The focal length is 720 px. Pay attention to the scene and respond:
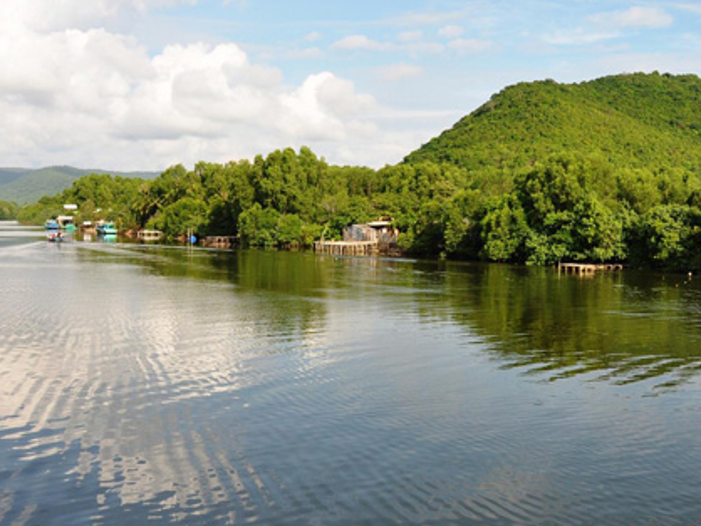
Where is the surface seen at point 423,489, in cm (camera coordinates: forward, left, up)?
(1384, -141, -438)

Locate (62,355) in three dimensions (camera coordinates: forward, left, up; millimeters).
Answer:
(27387, 10421, -3407)

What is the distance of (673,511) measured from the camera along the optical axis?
499 inches

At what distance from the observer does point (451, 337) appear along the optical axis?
32.7 meters

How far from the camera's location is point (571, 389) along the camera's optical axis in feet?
73.3

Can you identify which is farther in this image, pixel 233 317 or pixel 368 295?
pixel 368 295

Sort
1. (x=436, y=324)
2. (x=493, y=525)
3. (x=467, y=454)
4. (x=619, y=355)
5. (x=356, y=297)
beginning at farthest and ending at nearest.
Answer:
1. (x=356, y=297)
2. (x=436, y=324)
3. (x=619, y=355)
4. (x=467, y=454)
5. (x=493, y=525)

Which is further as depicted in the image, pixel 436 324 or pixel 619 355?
pixel 436 324

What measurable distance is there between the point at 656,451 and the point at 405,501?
6654 mm

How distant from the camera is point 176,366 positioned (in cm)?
2568

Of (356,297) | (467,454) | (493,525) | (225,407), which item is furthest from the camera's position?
(356,297)

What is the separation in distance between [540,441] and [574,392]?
5565 mm

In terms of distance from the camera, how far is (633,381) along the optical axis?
2361 centimetres

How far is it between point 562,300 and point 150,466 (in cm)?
3950

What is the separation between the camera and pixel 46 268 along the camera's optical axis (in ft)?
238

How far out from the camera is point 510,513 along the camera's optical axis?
12671mm

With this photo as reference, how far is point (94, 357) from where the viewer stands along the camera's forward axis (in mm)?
27173

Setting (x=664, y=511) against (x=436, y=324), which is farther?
(x=436, y=324)

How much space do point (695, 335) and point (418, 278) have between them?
122ft

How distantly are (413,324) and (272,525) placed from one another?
25029mm

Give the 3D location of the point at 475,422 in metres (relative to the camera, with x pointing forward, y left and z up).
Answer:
(18.57, -3.26, -4.17)

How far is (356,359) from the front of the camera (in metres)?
27.4

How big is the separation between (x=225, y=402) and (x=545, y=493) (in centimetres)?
1002
